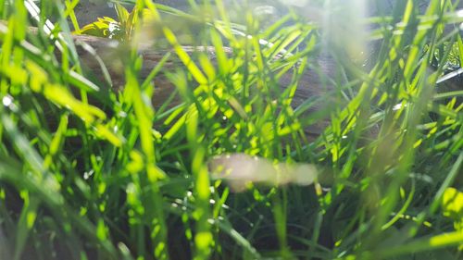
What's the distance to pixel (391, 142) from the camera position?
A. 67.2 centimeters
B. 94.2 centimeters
B.
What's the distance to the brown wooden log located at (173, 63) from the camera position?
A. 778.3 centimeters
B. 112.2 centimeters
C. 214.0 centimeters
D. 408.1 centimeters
B.
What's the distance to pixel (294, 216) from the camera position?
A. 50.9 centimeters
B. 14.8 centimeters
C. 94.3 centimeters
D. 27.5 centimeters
C.
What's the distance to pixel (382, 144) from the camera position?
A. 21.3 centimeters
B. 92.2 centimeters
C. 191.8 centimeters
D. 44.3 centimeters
B.
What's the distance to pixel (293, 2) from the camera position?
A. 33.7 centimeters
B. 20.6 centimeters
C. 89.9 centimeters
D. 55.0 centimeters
C.
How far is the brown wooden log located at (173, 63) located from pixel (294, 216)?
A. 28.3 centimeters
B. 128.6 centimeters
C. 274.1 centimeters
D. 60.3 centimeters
A.
